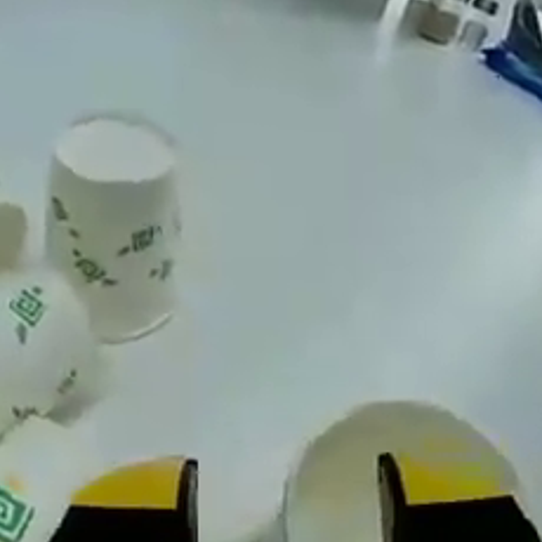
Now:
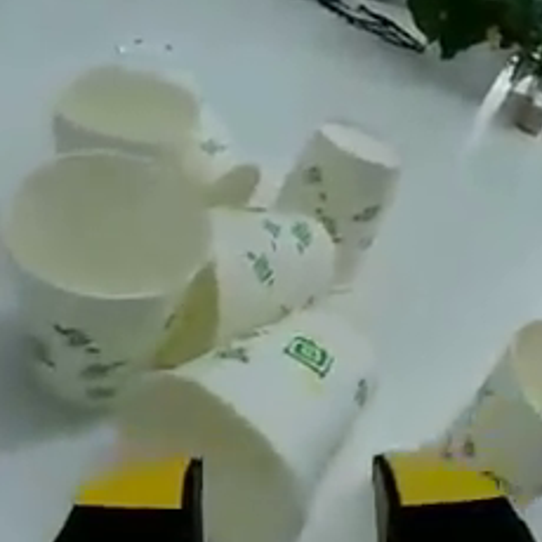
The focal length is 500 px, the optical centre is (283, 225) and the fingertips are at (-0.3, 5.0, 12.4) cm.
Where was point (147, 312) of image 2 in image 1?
out of view
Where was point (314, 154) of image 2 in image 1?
[56, 181]
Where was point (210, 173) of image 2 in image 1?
out of view
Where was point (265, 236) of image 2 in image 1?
out of view
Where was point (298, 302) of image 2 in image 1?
[42, 396]
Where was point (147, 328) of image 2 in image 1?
out of view
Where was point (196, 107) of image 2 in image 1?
out of view
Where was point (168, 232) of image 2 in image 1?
out of view
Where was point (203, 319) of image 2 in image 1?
out of view
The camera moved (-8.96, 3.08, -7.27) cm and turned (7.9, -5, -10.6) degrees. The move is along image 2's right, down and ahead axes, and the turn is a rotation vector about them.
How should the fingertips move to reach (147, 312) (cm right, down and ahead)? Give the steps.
Match in image 1: out of view, so can't triangulate
Estimated depth ≈ 14.5 cm
Right of the camera ≈ -4.1 cm
Down from the camera ≈ 2.6 cm
Offset = (right, down, depth) - fingertips = (-4.1, 2.6, 14.5) - (-0.3, 5.0, 12.4) = (-3.8, -2.4, 2.1) cm
Between the fingers? no
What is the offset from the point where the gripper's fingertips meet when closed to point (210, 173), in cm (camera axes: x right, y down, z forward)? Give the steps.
Match in image 1: out of view, so can't triangulate
Estimated depth ≈ 26.3 cm
Right of the camera = (x - centre x) × depth / focal length = (210 - 283) × 26.3 / 500 = -3.8 cm
Down from the camera = (y - centre y) × depth / focal length = (173 - 225) × 26.3 / 500 = -2.7 cm
Offset = (right, down, depth) - fingertips = (-3.8, -2.7, 26.3) - (-0.3, 5.0, 12.4) = (-3.5, -7.7, 13.9) cm
Between the fingers? no
